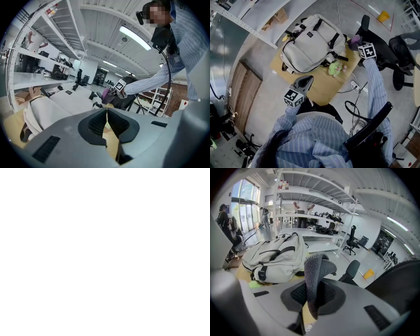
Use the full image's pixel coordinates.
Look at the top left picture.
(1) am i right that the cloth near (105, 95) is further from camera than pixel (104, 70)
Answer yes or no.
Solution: No.
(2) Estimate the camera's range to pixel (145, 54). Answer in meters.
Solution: 1.87 m.
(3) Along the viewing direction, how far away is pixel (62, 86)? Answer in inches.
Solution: 13 in.
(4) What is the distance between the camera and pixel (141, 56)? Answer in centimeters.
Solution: 214 cm.
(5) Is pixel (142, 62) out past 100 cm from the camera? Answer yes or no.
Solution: Yes.
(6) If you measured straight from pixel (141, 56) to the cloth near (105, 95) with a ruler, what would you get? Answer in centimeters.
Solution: 296 cm.
